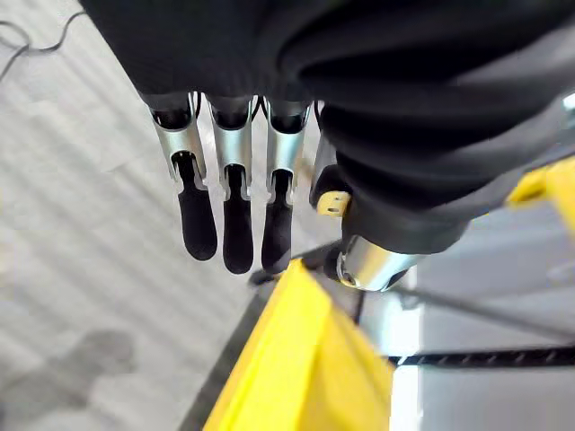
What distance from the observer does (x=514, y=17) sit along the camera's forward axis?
41 mm

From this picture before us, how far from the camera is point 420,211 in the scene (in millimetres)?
88

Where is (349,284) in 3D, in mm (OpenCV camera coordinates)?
(35, 37, 171)

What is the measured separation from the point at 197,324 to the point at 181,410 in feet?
0.547

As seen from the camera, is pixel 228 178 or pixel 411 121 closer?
pixel 411 121

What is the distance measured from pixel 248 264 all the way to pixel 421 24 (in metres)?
0.126

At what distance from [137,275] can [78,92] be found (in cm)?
47.6

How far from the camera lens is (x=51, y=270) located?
505 millimetres

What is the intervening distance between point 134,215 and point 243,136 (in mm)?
624

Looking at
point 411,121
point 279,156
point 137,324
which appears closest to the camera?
point 411,121

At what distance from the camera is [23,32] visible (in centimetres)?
62.4

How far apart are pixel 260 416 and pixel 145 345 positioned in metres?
0.285

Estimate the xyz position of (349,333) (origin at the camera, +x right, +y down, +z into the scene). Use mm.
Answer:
(133, 260, 652)

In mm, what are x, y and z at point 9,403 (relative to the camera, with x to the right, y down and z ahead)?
(-441, 277, 411)

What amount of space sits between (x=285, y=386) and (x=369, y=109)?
1.730 feet

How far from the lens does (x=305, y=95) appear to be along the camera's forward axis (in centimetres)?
7.7

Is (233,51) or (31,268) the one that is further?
(31,268)

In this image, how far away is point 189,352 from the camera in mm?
607

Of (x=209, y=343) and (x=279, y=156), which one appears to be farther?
(x=209, y=343)

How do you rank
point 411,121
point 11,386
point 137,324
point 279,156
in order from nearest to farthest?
point 411,121, point 279,156, point 11,386, point 137,324

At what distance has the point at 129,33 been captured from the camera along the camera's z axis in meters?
0.063

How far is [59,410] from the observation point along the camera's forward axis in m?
0.447

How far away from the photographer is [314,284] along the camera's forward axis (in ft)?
2.096
